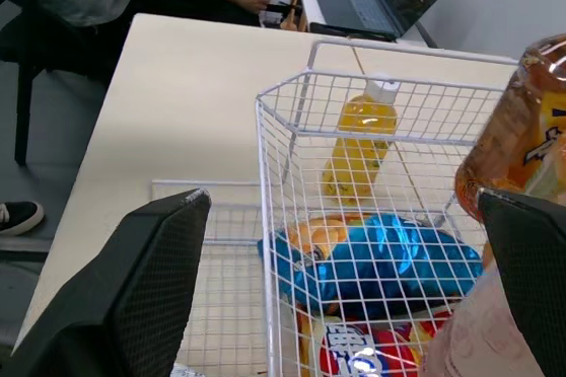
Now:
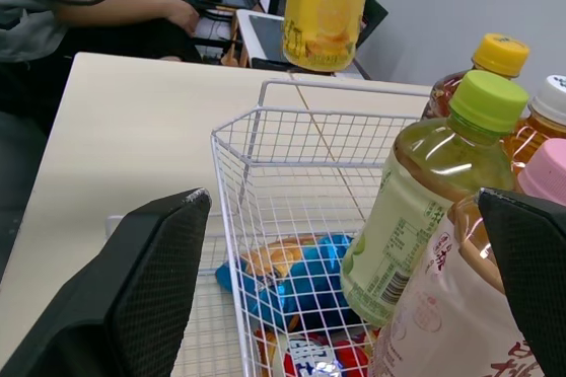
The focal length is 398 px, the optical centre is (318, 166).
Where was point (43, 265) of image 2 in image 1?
[91, 222]
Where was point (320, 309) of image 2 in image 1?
[362, 299]
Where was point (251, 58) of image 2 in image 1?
[309, 22]
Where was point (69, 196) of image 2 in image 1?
[119, 156]
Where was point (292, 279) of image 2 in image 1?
[334, 262]
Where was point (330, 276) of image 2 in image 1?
[376, 261]
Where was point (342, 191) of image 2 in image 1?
[397, 167]
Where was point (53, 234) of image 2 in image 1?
[102, 193]
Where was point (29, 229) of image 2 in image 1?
[81, 186]
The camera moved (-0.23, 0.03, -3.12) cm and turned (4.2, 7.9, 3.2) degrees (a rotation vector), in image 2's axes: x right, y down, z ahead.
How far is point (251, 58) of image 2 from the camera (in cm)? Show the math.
In image 1: (309, 22)
Lens distortion: small
Without the rotation = (309, 22) rotated by (-4.2, -7.9, -3.2) degrees = (247, 55)
Shift in x = 247 - 251 = -4 px, too small to triangulate
Estimated depth ≈ 102.5 cm
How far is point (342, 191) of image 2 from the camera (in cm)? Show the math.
In image 1: (397, 167)
Lens distortion: small
Without the rotation = (397, 167) rotated by (-4.2, -7.9, -3.2) degrees = (342, 193)
Shift in y = 193 - 191 = 2 px, too small to triangulate
Estimated depth ≈ 53.6 cm
